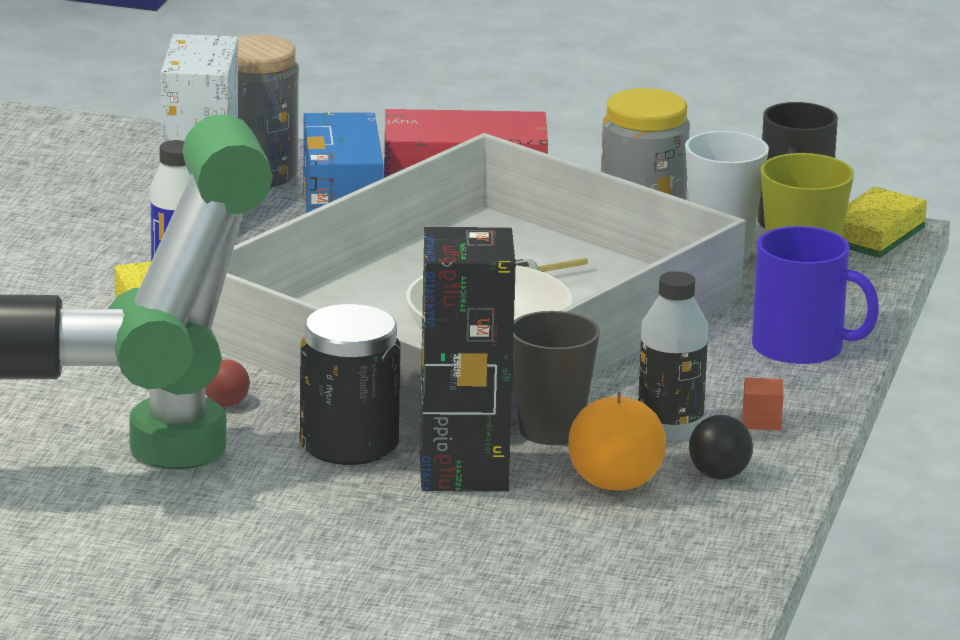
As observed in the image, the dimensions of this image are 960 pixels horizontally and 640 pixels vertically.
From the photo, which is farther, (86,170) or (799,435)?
(86,170)

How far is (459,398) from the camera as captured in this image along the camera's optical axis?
3466 millimetres

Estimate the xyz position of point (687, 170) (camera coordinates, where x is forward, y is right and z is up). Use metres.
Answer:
(3.909, 0.189, 0.136)

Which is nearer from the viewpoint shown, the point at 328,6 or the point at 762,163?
the point at 762,163

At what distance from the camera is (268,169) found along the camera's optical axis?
3.436 meters

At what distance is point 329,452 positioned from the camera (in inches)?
139.05

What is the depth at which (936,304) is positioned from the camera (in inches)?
216.61

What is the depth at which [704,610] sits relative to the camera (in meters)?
3.330

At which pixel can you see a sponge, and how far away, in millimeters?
[882,221], 3953 millimeters

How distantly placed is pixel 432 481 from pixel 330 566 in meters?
0.154

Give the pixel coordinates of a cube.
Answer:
(763, 403)

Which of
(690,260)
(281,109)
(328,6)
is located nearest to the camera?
(690,260)

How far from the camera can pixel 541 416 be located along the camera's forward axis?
11.710 ft

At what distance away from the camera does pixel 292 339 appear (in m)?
3.666

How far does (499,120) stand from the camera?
4.057 m

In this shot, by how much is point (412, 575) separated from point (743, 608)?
261mm

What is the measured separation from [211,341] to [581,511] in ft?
1.084

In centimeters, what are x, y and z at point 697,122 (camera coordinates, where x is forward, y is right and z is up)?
(603.8, 30.6, 27.8)

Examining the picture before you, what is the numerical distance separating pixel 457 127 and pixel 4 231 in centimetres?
43.7
